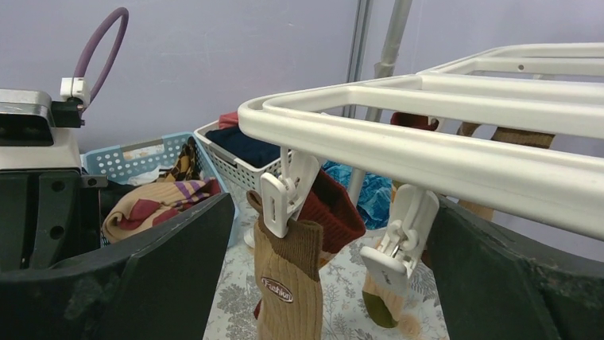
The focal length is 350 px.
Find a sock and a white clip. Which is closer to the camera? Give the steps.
Sock: pixel (288, 255), depth ≈ 19.2 cm
White clip: pixel (285, 190), depth ≈ 16.6 cm
Depths: 16.6 < 19.2
Closer to the camera: white clip
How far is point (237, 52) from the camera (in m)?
0.84
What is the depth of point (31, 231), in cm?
23.8
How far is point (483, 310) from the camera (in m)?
0.09
